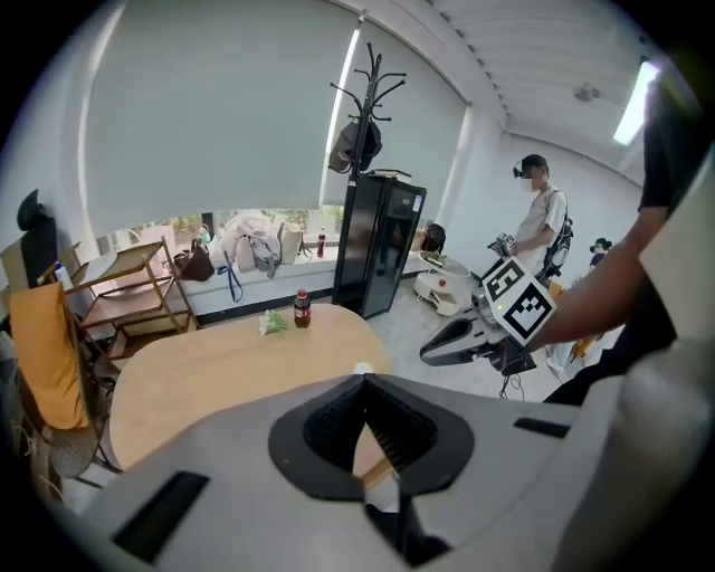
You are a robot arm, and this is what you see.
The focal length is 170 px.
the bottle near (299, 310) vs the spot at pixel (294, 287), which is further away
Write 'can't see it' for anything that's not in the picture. spot at pixel (294, 287)
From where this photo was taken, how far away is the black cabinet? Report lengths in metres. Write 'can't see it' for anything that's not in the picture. 1.009
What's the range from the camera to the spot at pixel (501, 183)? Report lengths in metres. 1.802
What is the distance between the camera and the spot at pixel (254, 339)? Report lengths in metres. 0.533
